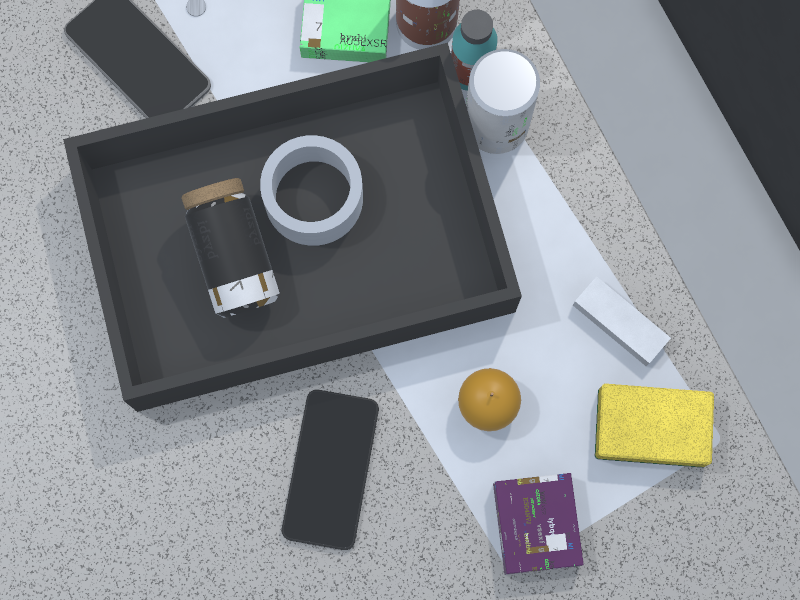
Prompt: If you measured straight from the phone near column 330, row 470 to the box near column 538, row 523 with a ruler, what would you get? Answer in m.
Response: Roughly 0.20 m.

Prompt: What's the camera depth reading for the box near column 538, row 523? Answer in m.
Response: Roughly 1.37 m.

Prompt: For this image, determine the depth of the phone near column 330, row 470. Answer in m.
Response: Roughly 1.40 m.

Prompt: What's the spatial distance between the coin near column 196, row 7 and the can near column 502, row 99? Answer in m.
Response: Roughly 0.36 m.

